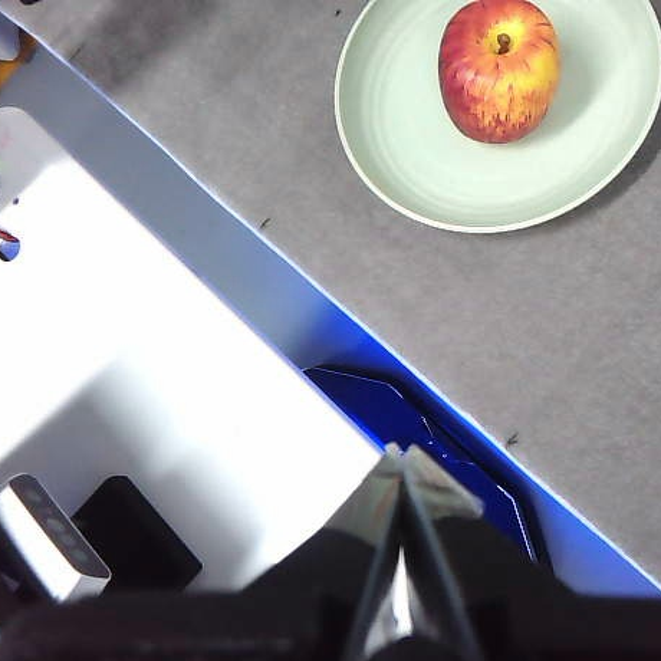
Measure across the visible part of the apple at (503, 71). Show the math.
Real span: about 6.8 cm
Edges: (438, 71), (559, 71)
Apparent span = 559 - 438 = 121 px
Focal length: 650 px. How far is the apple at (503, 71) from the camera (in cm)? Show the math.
Distance from the camera = focal length * real span / apparent span = 650 * 6.8 / 121 = 36.5 cm
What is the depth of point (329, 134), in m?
0.446
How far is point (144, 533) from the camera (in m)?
0.415
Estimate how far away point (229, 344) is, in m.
0.433
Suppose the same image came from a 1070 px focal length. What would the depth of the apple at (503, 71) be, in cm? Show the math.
Distance from the camera = focal length * real span / apparent span = 1070 * 6.8 / 121 = 60.1 cm
